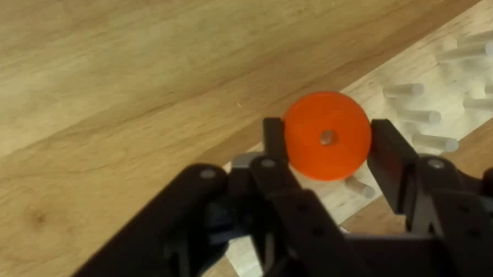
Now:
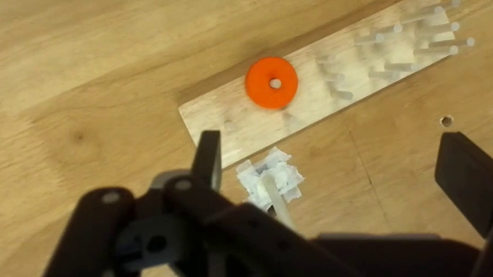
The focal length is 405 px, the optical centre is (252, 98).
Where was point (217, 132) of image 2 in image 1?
moved
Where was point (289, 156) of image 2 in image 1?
hidden
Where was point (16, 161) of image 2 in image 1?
out of view
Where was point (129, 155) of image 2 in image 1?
hidden
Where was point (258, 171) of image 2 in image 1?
hidden
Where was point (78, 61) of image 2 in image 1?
[39, 103]
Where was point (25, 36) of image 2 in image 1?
out of view
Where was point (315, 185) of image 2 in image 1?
out of view
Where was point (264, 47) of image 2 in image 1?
[314, 76]
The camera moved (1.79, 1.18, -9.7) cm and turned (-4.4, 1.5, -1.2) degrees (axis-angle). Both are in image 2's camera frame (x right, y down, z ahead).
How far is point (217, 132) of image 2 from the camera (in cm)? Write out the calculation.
Same point in image 1: it moved, so can't triangulate
Depth by eye ≈ 15.3 cm
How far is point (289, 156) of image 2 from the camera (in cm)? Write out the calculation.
Same point in image 1: hidden, so can't triangulate
Depth by eye ≈ 30.9 cm
